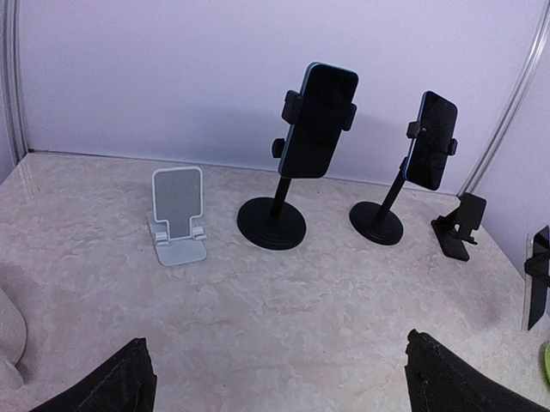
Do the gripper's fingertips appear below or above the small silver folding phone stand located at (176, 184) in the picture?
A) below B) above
A)
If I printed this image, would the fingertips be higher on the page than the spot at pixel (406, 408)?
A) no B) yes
B)
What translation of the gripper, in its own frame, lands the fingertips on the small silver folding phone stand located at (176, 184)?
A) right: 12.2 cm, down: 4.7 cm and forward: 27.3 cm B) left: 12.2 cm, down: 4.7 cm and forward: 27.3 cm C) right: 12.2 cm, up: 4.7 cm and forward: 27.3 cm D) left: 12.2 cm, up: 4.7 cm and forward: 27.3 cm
B)
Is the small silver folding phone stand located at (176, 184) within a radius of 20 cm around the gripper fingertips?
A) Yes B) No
B)
